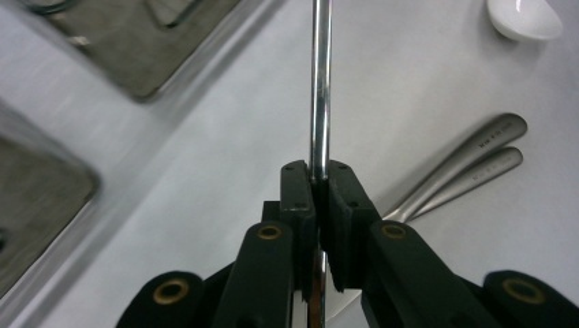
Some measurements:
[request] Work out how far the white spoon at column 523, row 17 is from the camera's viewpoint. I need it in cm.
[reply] about 20.3 cm
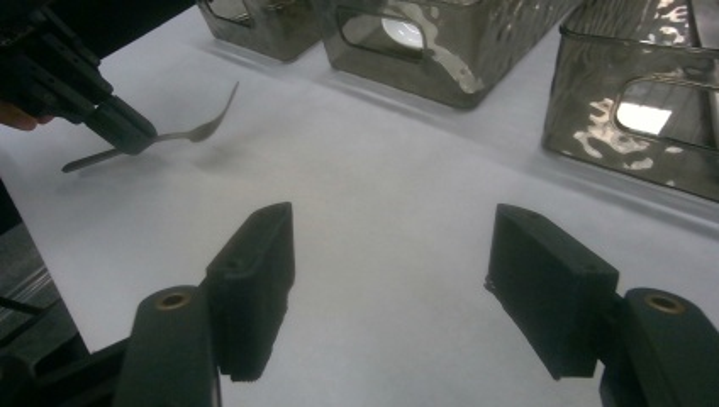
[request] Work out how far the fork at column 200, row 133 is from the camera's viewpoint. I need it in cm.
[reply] about 30.4 cm
